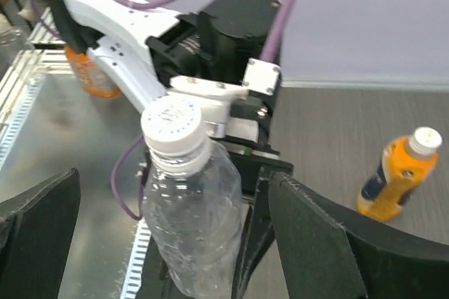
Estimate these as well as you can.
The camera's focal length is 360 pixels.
### How far must the fingertips go to be at the white cap at (426, 140)?
16.3 inches

### How far must the jaws travel forward to reach the level of the orange bottle at (410, 158)?
7.3 inches

### Give me the side offset to the orange bottle at (410, 158), measured from the fingertips.
11.6 inches right

